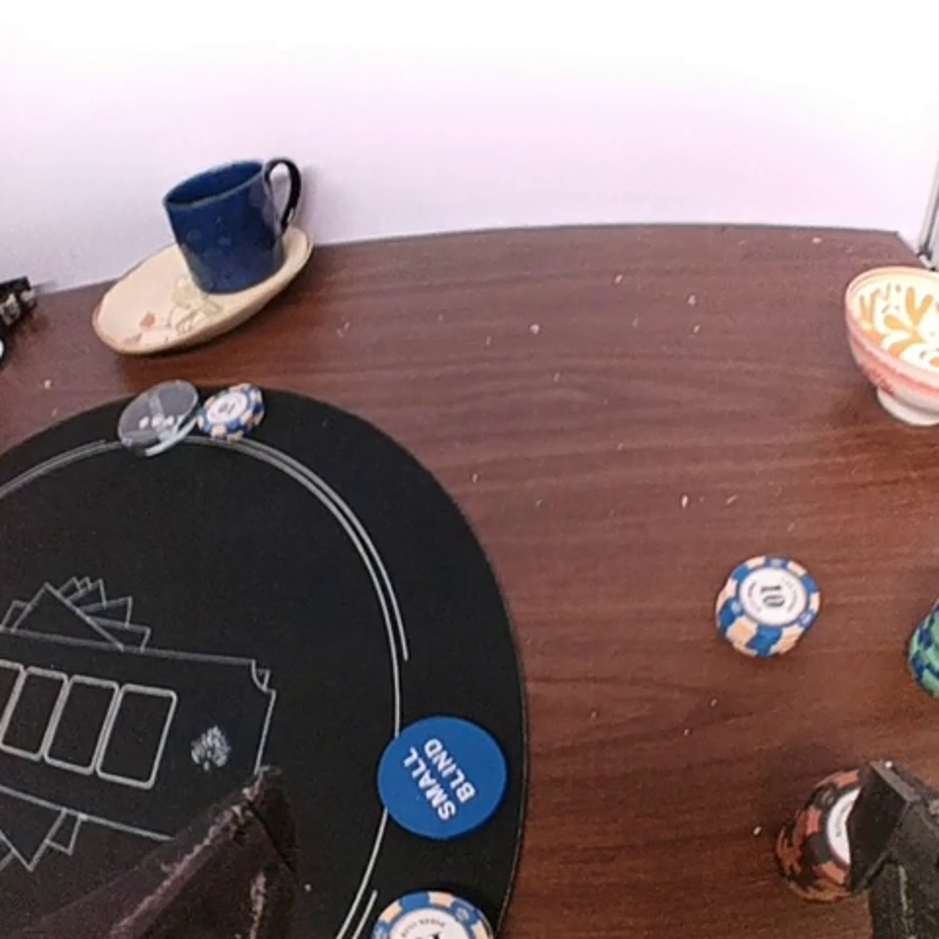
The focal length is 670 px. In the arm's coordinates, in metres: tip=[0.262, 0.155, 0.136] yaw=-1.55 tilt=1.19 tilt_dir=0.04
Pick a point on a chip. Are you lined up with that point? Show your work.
Chip: at (769, 595)
Spot straight below the gripper: (602, 912)
Gap right in the picture ~ 0.074 m
Gap up in the picture ~ 0.119 m
Picture right, in the arm's axes = (cos(yaw), sin(yaw)) = (cos(-1.55), sin(-1.55)) = (0.021, -1.000)
Picture up, in the arm's axes = (-sin(yaw), cos(yaw)) = (1.000, 0.021)
Move = gap right * picture right + gap up * picture up = 0.074 * (0.021, -1.000) + 0.119 * (1.000, 0.021) = (0.121, -0.072) m
New position = tip + move = (0.262, 0.155) + (0.121, -0.072) = (0.383, 0.083) m
Distance to move = sqrt(0.121**2 + (-0.072)**2) = 0.141 m
Lined up (within 0.02 m)? 0.141 >= 0.02, so no
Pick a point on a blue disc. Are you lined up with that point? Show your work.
Blue disc: at (445, 767)
Spot straight below the gripper: (602, 912)
Gap right in the picture ~ -0.057 m
Gap up in the picture ~ 0.053 m
Picture right, in the arm's axes = (cos(yaw), sin(yaw)) = (cos(-1.55), sin(-1.55)) = (0.021, -1.000)
Picture up, in the arm's axes = (-sin(yaw), cos(yaw)) = (1.000, 0.021)
Move = gap right * picture right + gap up * picture up = -0.057 * (0.021, -1.000) + 0.053 * (1.000, 0.021) = (0.052, 0.058) m
New position = tip + move = (0.262, 0.155) + (0.052, 0.058) = (0.314, 0.213) m
Distance to move = sqrt(0.052**2 + 0.058**2) = 0.078 m
Lined up (within 0.02 m)? 0.078 >= 0.02, so no
